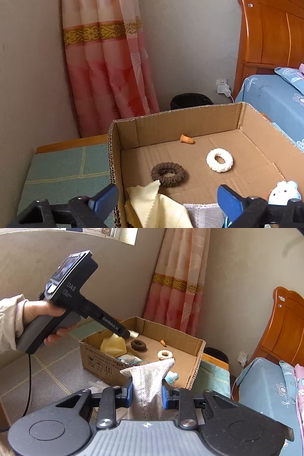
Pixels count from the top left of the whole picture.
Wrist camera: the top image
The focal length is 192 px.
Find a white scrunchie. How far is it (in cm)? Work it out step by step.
Location: (219, 160)
Opposite edges: (207, 154), (231, 167)
Span in the image = √((231 - 207)² + (167 - 154)²) = 27 px
True span ≈ 4.3 cm
Distance from the camera = focal length × true span / span in the image = 192 × 4.3 / 27 = 30.6 cm
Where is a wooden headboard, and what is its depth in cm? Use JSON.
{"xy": [293, 29], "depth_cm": 90.9}
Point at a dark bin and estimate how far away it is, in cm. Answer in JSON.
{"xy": [191, 101], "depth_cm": 120.2}
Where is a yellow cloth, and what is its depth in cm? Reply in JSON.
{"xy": [162, 213], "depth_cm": 20.1}
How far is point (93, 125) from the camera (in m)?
0.731
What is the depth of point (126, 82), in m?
0.710
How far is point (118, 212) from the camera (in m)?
0.171
